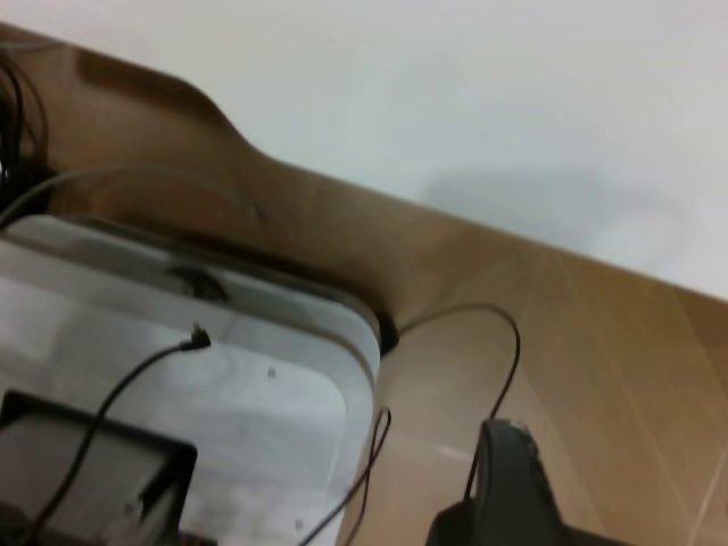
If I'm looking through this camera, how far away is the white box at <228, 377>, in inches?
25.9 in
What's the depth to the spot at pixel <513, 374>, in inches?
45.2 in
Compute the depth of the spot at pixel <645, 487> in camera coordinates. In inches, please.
45.9 in
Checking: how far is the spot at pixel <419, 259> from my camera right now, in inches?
44.3 in
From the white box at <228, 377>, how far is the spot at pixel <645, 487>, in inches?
32.7 in
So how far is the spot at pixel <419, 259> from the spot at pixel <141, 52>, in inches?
31.1 in
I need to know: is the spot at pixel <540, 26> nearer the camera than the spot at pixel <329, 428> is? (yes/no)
Yes
